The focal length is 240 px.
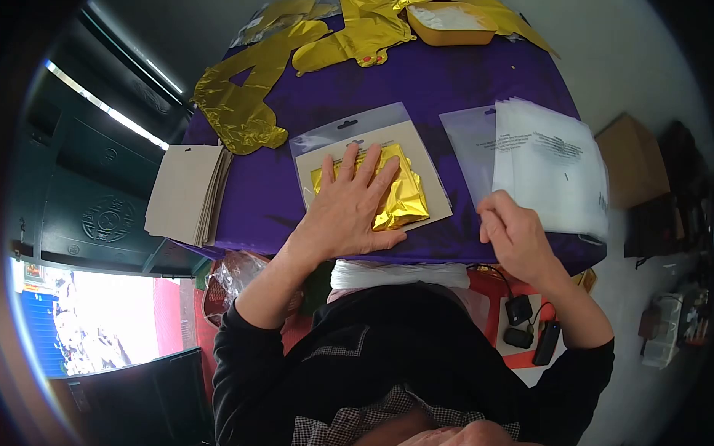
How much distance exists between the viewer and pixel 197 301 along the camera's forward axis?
3.786 ft

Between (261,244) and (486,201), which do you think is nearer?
(486,201)

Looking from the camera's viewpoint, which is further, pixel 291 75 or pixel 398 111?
pixel 291 75

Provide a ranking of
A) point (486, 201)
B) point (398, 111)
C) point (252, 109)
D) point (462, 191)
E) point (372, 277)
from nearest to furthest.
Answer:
point (486, 201)
point (462, 191)
point (398, 111)
point (252, 109)
point (372, 277)

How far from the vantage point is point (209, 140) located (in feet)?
1.30

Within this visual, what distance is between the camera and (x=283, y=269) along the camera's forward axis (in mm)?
274

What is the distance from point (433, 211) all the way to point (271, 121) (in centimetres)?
31.8

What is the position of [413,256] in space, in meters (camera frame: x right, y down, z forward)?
(0.077, 0.046, 0.312)

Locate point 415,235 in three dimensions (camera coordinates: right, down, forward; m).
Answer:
(0.079, 0.017, 0.312)

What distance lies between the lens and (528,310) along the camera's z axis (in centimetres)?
51.1

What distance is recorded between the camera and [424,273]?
19.85 inches

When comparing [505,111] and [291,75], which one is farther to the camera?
[291,75]

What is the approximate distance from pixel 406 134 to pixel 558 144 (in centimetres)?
28.5

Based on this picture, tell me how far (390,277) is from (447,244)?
0.21m

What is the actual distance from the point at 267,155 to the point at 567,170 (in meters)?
0.52

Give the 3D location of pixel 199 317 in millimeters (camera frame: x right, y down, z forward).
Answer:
(-999, 585, 1136)

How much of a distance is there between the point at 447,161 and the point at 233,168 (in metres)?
0.37

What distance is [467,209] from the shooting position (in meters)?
0.31

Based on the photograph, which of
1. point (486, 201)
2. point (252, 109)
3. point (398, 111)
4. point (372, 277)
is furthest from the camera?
point (372, 277)

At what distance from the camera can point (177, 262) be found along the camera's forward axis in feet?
3.19

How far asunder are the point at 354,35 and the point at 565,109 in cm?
49.6

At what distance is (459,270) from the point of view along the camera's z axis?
0.53 meters

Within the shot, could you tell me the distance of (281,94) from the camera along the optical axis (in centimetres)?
39.1
